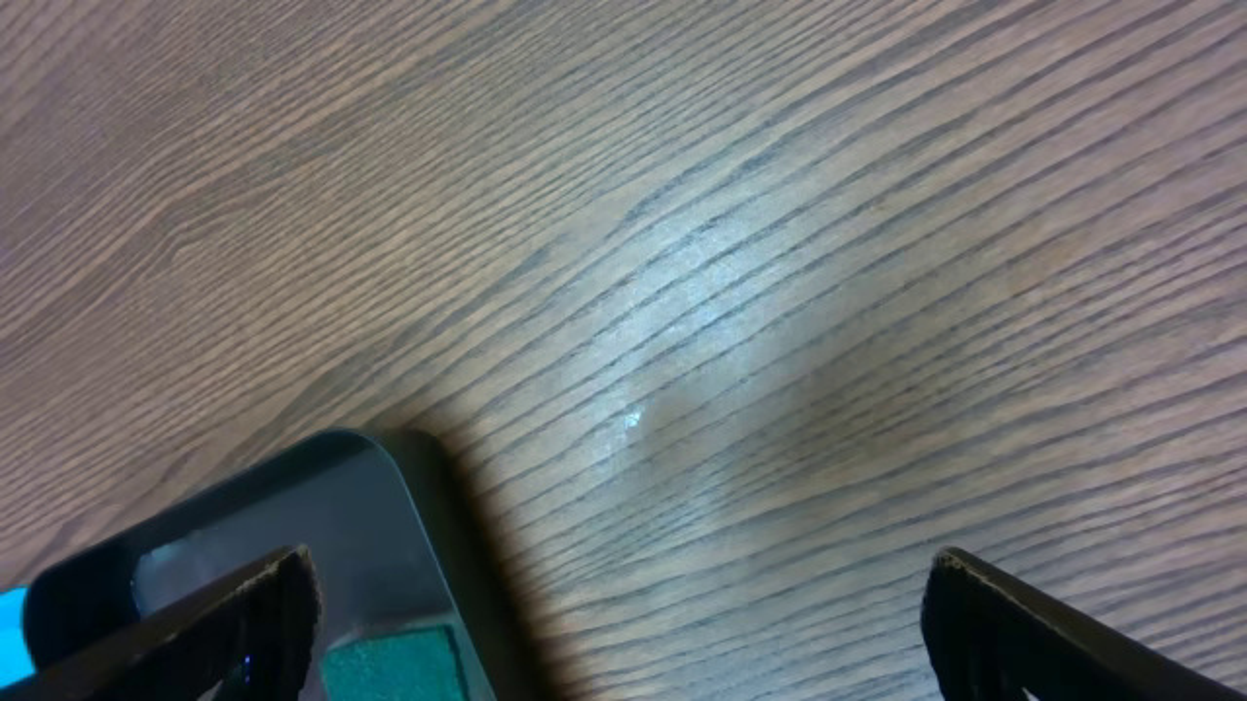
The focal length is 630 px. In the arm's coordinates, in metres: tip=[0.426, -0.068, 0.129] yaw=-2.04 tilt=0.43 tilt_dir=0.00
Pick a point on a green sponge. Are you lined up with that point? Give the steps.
Green sponge: at (396, 668)
Going straight down, the gripper lands at: (697, 430)
Gap right in the image ≈ -0.114 m
Gap up in the image ≈ -0.097 m
Image right, in the arm's axes = (cos(yaw), sin(yaw)) = (cos(-2.04), sin(-2.04)) = (-0.452, -0.892)
Image up, in the arm's axes = (-sin(yaw), cos(yaw)) = (0.892, -0.452)
Move = gap right * image right + gap up * image up = -0.114 * (-0.452, -0.892) + (-0.097) * (0.892, -0.452) = (-0.035, 0.146) m
Goal = tip + move = (0.426, -0.068) + (-0.035, 0.146) = (0.391, 0.078) m
Length of the move = sqrt((-0.035)^2 + 0.146^2) = 0.150 m
Lined up (within 0.02 m)? 0.150 >= 0.02, so no
